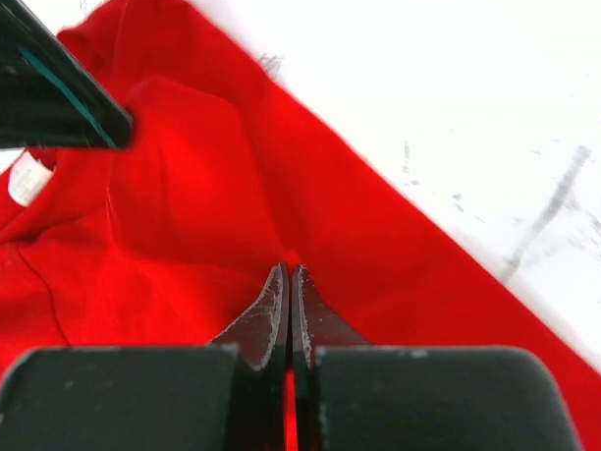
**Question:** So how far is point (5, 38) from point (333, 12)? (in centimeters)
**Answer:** about 14.6 centimetres

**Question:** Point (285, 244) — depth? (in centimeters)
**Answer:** about 18.2 centimetres

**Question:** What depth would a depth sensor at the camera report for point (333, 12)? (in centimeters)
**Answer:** about 19.5 centimetres

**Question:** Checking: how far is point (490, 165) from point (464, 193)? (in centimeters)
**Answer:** about 1.7 centimetres

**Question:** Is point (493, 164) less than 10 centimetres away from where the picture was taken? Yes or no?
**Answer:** no

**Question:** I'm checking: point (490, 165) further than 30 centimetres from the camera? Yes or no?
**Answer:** no

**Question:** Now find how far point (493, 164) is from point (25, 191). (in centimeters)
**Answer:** about 24.2 centimetres

